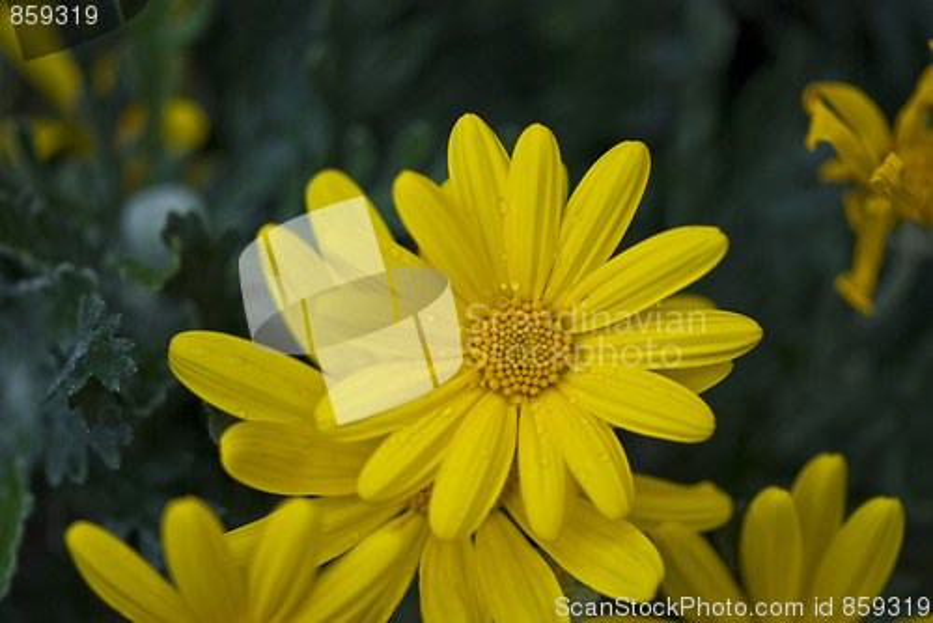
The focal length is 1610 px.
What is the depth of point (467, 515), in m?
0.204
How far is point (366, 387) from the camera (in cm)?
21.0
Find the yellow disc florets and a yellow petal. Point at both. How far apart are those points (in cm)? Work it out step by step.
Yellow disc florets: at (519, 347), depth ≈ 22.1 cm
Yellow petal: at (670, 340), depth ≈ 21.2 cm
Offset in the image plane ≈ 2.0 cm
Depth offset = 22.1 − 21.2 = 0.9 cm
Total distance = √(offset in the image plane² + depth offset²) = √(2.0² + 0.9²) = 2.2 cm
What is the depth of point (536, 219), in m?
0.216
